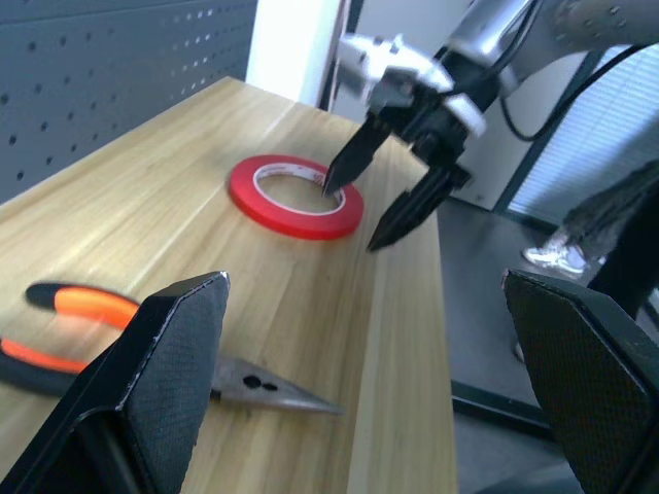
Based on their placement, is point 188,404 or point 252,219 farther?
point 252,219

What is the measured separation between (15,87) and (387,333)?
9.89 inches

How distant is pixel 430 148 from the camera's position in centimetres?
27.8

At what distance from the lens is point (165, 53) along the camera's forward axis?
1.174ft

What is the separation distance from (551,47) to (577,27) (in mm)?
19

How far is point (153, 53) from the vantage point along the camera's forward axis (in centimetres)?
33.9

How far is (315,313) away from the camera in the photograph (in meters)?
0.245

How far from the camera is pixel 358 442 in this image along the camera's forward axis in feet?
0.621

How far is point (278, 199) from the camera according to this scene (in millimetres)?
327

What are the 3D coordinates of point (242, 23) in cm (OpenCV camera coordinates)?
(-10.9, -28.7, 50.6)

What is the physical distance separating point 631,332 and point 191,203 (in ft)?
0.906

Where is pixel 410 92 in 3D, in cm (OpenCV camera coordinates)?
(5.4, -10.5, 26.7)

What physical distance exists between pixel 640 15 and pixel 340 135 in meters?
0.296

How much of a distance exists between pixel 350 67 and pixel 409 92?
0.050 meters

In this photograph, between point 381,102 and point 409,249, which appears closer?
point 381,102

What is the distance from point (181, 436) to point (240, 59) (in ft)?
1.853

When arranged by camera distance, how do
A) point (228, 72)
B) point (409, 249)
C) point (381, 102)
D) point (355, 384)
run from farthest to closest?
1. point (228, 72)
2. point (409, 249)
3. point (381, 102)
4. point (355, 384)

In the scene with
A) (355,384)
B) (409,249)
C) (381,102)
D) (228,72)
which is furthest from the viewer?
(228,72)

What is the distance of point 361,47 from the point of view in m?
0.227

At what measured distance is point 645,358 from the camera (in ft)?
0.205

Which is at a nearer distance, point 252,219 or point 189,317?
point 189,317

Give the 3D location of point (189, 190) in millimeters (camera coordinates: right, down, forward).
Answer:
(-105, -45, 306)

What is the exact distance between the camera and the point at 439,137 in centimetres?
27.3
